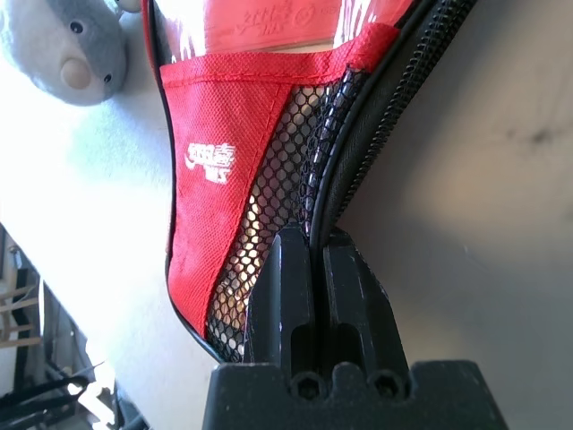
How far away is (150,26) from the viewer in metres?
0.169

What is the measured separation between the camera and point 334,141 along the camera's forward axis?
10.4 cm

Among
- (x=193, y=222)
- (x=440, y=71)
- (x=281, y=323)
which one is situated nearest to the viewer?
(x=281, y=323)

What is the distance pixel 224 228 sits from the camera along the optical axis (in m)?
0.138

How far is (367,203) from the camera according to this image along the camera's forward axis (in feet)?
0.413

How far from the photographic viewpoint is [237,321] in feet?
0.456

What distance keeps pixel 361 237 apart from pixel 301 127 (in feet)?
0.147

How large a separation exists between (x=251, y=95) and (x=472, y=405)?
10.8 cm

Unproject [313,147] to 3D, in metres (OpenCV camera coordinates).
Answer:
(0.009, -0.021, 0.109)

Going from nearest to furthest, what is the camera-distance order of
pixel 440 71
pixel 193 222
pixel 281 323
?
1. pixel 281 323
2. pixel 440 71
3. pixel 193 222

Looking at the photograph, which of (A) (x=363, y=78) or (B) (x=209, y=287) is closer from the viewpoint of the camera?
(A) (x=363, y=78)

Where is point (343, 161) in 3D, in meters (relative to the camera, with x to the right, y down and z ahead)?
(0.018, -0.016, 0.103)

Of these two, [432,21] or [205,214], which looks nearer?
[432,21]

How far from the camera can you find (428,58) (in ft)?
0.312

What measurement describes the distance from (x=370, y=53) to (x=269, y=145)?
0.144 feet

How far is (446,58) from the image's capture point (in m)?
0.107

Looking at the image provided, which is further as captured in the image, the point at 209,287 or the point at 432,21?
the point at 209,287

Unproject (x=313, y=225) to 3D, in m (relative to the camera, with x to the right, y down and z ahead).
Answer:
(0.009, 0.003, 0.109)

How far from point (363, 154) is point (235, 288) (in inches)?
2.84

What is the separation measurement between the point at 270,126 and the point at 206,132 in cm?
3.1

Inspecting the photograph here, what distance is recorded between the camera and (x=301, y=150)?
11.9 cm

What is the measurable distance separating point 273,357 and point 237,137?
0.082 metres

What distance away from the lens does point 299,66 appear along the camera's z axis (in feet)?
0.374
